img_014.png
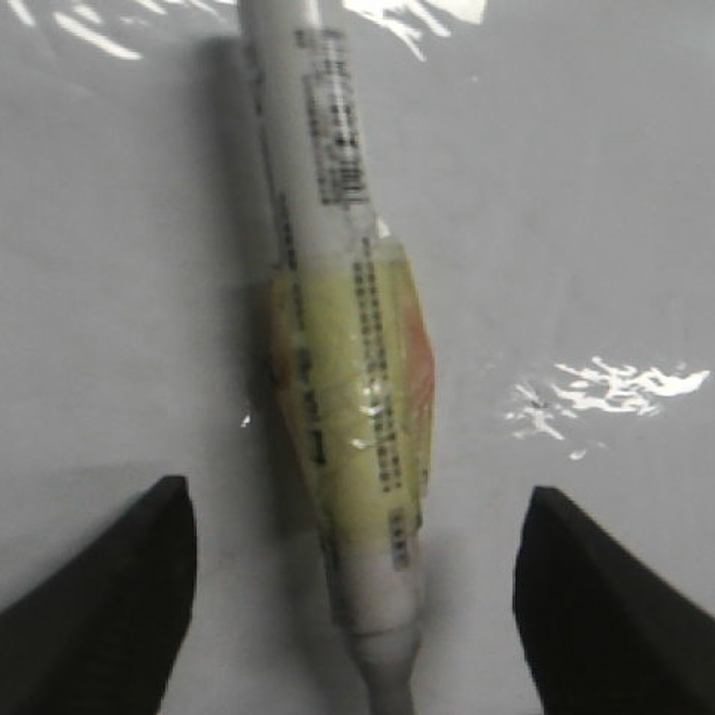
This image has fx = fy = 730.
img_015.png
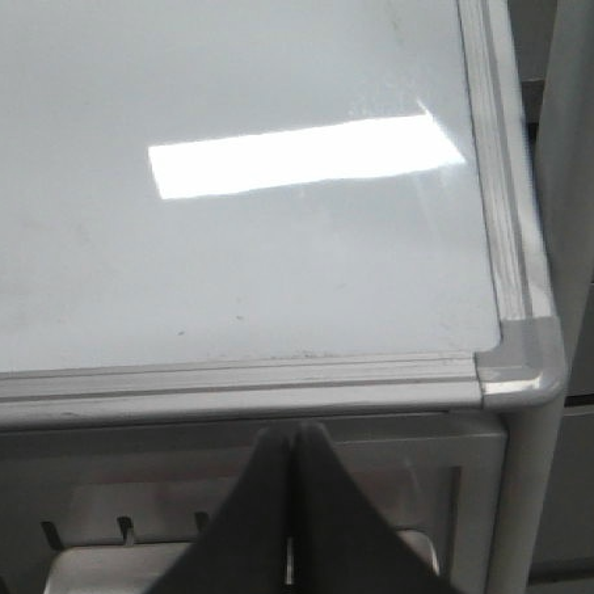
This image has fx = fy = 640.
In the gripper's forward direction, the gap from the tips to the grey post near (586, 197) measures 12.5 centimeters.
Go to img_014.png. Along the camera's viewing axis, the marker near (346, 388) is 10.3 centimeters out.
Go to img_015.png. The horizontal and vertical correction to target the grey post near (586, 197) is 10.3 centimeters to the right and 2.5 centimeters up.
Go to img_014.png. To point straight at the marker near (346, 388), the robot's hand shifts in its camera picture up.
